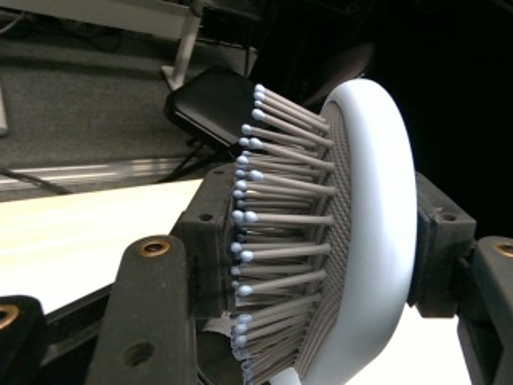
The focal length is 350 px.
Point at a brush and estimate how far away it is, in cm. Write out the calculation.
Position in the image: (321, 247)
Edge pixels: (236, 232), (414, 232)
Apparent size = 414 - 236 = 178 px
Physical size ≈ 4.3 cm
Depth = focal length * physical size / apparent size = 350 * 4.3 / 178 = 8.5 cm
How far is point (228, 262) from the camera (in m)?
0.085
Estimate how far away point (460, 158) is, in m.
1.112
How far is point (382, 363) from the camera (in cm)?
41.8
